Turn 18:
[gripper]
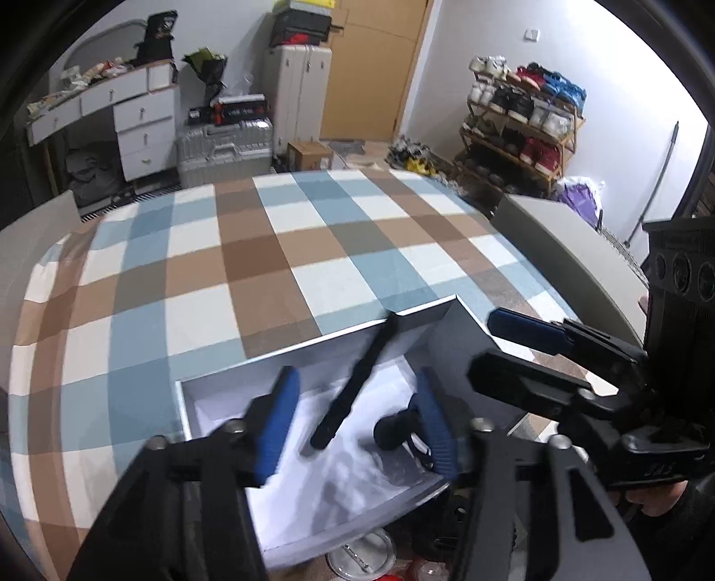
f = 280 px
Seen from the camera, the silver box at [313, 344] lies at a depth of 5.6 inches.
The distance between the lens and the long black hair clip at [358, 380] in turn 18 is 6.2 inches.
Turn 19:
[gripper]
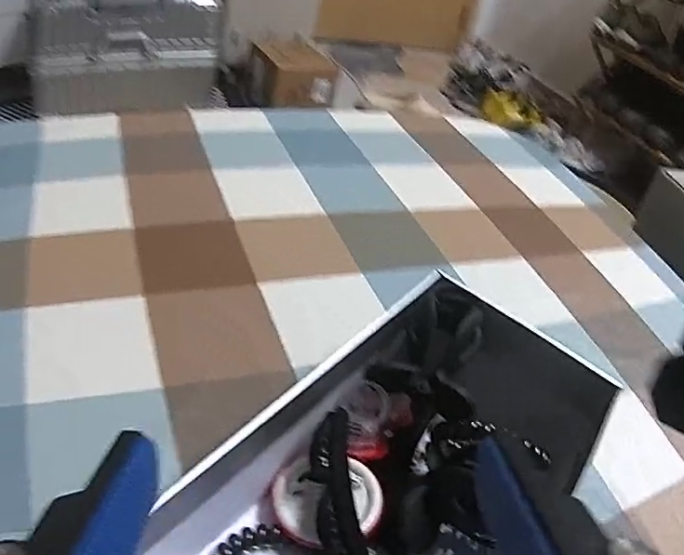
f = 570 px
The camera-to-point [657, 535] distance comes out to 9.1 inches.
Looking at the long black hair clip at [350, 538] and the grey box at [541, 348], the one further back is the grey box.
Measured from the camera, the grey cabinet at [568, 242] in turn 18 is 14.4 inches away.
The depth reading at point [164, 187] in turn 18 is 45.5 inches.
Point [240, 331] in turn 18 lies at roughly 8.2 inches from the camera.
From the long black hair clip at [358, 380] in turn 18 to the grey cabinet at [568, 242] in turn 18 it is 17.5 inches.
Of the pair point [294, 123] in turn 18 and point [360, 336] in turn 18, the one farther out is point [294, 123] in turn 18.
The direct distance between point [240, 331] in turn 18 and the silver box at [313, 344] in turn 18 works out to 3.9 inches.
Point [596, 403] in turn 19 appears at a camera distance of 8.6 inches.
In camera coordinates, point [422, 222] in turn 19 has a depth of 15.9 inches.
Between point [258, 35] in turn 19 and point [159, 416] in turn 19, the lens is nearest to point [159, 416] in turn 19.
